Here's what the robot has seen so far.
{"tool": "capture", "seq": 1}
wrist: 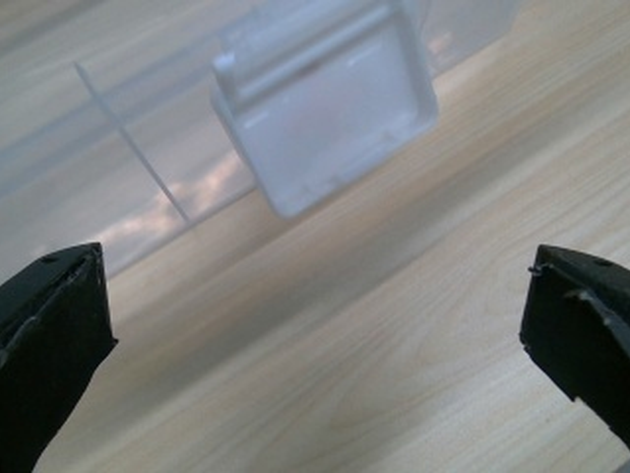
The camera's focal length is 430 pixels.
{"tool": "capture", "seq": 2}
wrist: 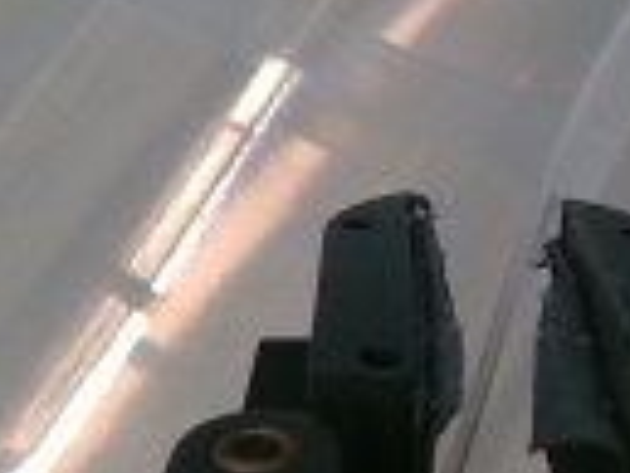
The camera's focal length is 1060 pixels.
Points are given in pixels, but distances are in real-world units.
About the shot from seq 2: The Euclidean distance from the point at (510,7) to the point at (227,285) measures 113 mm.
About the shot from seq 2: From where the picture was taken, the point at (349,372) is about 81 mm away.
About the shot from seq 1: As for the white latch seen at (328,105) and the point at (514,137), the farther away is the point at (514,137).
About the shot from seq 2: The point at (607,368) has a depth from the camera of 88 mm.
